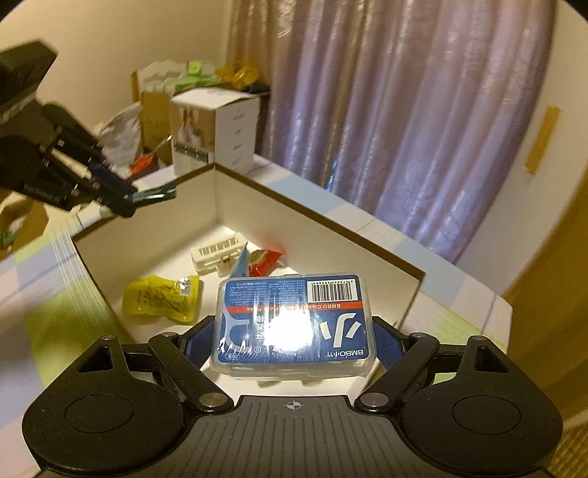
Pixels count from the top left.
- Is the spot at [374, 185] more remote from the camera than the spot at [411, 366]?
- yes
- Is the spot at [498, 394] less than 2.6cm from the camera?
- no
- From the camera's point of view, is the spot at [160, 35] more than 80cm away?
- yes
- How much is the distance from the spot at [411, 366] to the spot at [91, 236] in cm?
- 35.4cm
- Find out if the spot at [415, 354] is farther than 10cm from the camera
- no
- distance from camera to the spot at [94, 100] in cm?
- 110.4cm
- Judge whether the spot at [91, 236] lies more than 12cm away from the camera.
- yes
